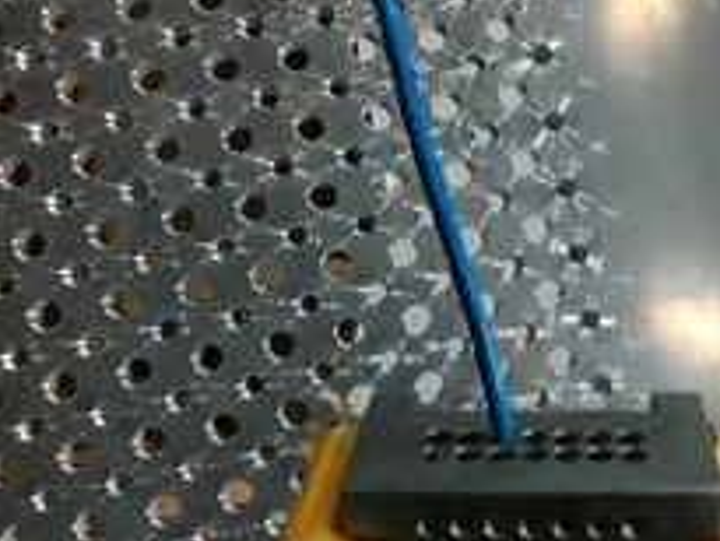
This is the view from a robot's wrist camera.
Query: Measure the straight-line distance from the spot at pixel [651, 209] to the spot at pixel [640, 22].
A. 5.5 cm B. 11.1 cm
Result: A.
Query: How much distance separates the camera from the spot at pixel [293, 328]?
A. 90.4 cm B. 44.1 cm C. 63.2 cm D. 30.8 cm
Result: D.
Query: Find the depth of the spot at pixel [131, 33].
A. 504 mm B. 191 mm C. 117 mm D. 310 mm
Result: D.
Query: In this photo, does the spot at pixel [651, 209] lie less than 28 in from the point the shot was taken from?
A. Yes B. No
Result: A.
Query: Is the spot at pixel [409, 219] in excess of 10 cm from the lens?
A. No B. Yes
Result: B.
